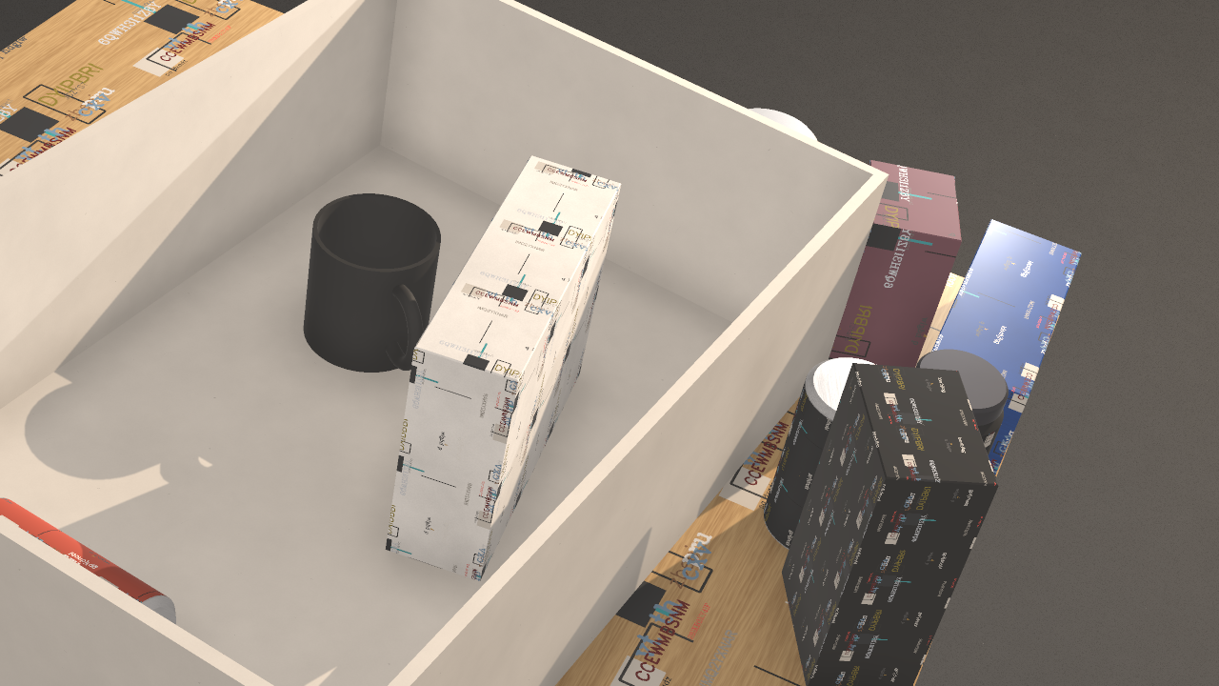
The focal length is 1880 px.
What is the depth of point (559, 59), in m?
1.34
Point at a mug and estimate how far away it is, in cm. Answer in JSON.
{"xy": [365, 299], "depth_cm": 122.3}
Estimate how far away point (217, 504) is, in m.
1.15
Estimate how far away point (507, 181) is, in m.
1.42
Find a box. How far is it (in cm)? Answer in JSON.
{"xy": [886, 526], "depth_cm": 103.4}
